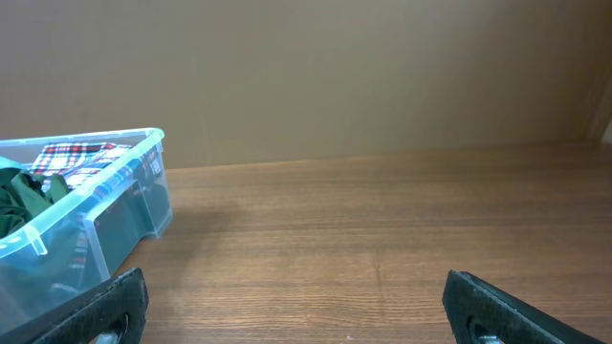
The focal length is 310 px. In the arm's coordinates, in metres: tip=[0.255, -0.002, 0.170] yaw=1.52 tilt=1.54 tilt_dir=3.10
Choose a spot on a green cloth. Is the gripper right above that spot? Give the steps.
Green cloth: pixel (24, 200)
Where the gripper would land: below the image
Gap right in the image ≈ -0.278 m
Gap up in the image ≈ 0.182 m
Image right, in the arm's axes = (cos(yaw), sin(yaw)) = (cos(1.52), sin(1.52)) = (0.051, 0.999)
Image up, in the arm's axes = (-sin(yaw), cos(yaw)) = (-0.999, 0.051)
Move = gap right × image right + gap up × image up = -0.278 × (0.051, 0.999) + 0.182 × (-0.999, 0.051) = (-0.196, -0.268) m
Goal = tip + move = (0.255, -0.002) + (-0.196, -0.268) = (0.059, -0.270) m
Length of the move = √((-0.196)² + (-0.268)²) = 0.332 m
Lined up (within 0.02 m)? 0.332 ≥ 0.02, so no
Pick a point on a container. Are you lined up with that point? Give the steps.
Container: pixel (64, 252)
Where the gripper would land: below the image
Gap right in the image ≈ -0.225 m
Gap up in the image ≈ 0.144 m
Image right, in the arm's axes = (cos(yaw), sin(yaw)) = (cos(1.52), sin(1.52)) = (0.051, 0.999)
Image up, in the arm's axes = (-sin(yaw), cos(yaw)) = (-0.999, 0.051)
Move = gap right × image right + gap up × image up = -0.225 × (0.051, 0.999) + 0.144 × (-0.999, 0.051) = (-0.155, -0.217) m
Goal = tip + move = (0.255, -0.002) + (-0.155, -0.217) = (0.100, -0.219) m
Length of the move = √((-0.155)² + (-0.217)²) = 0.267 m
Lined up (within 0.02 m)? 0.267 ≥ 0.02, so no
